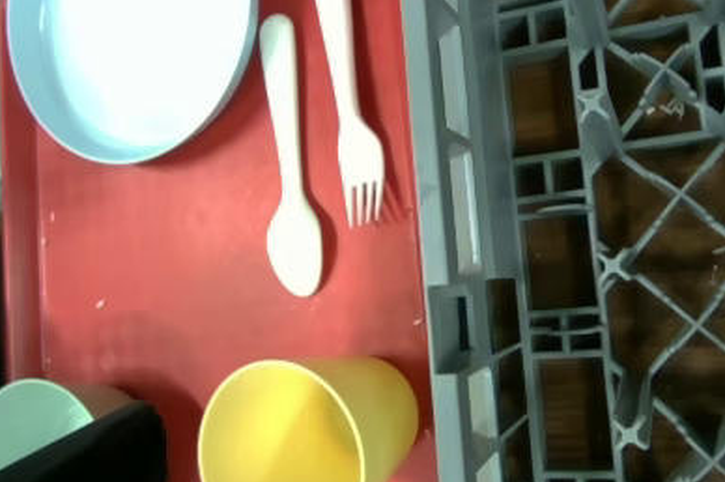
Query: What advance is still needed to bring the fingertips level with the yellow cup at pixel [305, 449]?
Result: 5.9 inches
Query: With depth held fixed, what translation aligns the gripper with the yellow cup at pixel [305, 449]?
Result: 2.9 inches left and 6.3 inches down
